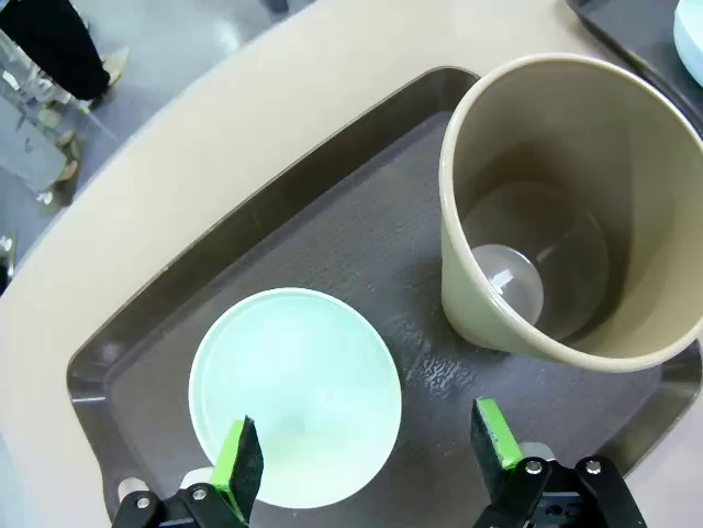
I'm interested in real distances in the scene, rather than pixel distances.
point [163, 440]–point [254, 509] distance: 76 mm
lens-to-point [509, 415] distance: 221 mm
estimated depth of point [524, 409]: 223 mm
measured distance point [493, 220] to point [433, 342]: 81 mm
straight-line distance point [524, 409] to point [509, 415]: 12 mm
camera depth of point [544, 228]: 212 mm
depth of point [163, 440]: 233 mm
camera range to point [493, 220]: 222 mm
